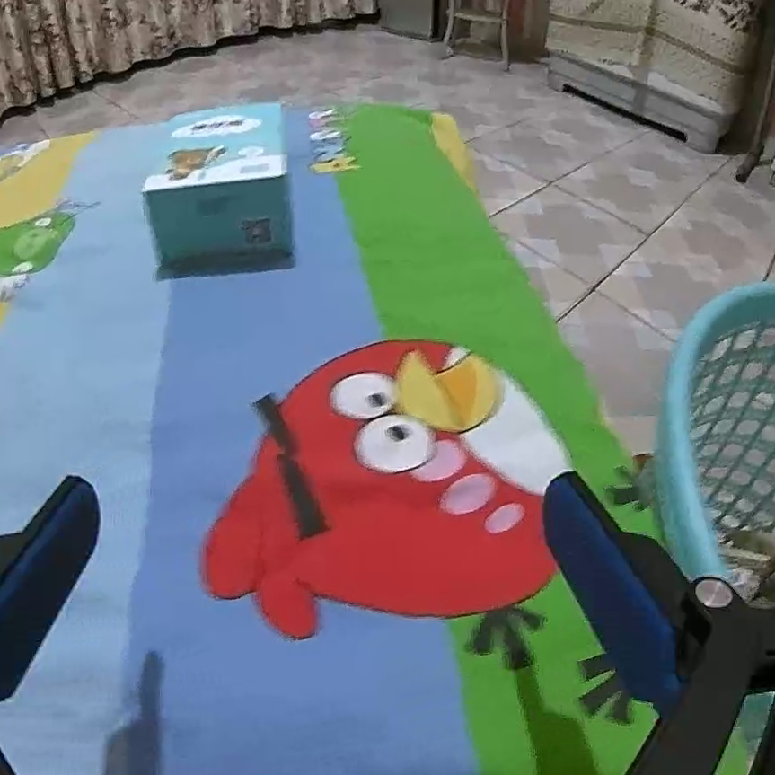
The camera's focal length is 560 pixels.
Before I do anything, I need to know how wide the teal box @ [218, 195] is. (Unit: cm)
7.0 cm.
